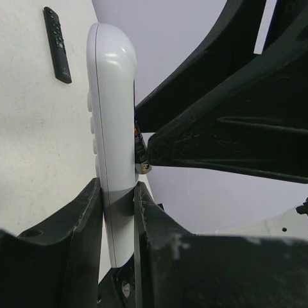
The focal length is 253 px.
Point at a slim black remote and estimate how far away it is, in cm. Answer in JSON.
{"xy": [57, 45], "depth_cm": 47.7}
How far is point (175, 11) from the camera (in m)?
0.725
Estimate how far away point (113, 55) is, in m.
0.093
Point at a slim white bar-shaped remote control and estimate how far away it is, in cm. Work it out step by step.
Pixel: (111, 115)
Edge pixels: (94, 145), (134, 145)
Size in the image = 134 - 94 = 40 px
Physical size ≈ 1.8 cm
Depth = focal length × physical size / size in the image = 253 × 1.8 / 40 = 11.4 cm
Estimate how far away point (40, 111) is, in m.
0.397
